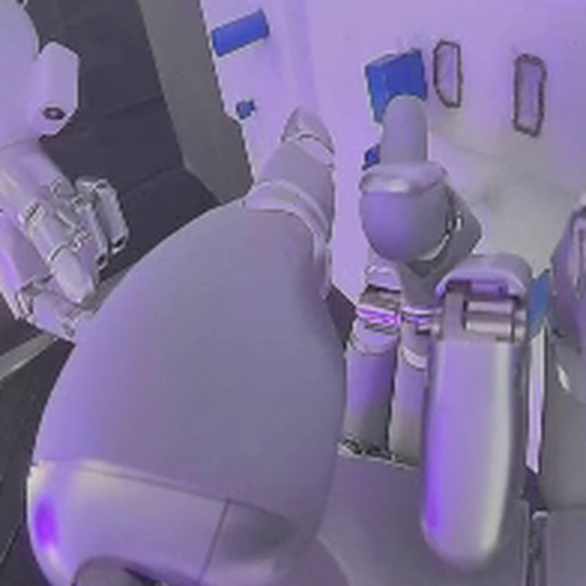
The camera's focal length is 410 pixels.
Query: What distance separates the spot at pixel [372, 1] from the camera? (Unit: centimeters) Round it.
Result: Its depth is about 16 cm.
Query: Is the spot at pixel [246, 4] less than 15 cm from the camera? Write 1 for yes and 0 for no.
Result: 0
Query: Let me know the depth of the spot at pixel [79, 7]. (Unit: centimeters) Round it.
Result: Roughly 80 cm from the viewpoint.
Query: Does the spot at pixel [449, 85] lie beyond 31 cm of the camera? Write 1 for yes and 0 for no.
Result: 0
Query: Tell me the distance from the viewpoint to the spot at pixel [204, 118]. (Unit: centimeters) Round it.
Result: The camera is 51 cm from the spot at pixel [204, 118].
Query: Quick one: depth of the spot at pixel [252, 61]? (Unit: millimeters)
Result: 267 mm or so.
